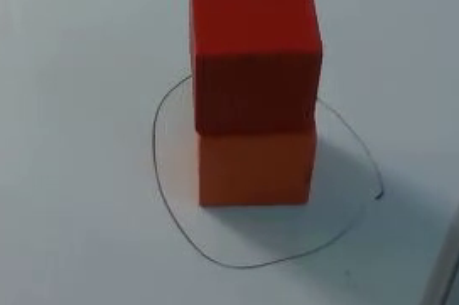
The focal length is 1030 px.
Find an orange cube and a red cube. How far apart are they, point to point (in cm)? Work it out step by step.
Orange cube: at (247, 171), depth ~ 45.0 cm
Red cube: at (255, 36), depth ~ 40.2 cm
Offset across the image ~ 5.4 cm
Depth offset = 45.0 - 40.2 = 4.8 cm
Total distance = sqrt(offset across the image**2 + depth offset**2) = sqrt(5.4**2 + 4.8**2) = 7.2 cm
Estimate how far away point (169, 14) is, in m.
0.563
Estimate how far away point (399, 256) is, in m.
0.453
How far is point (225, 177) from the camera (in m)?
0.454
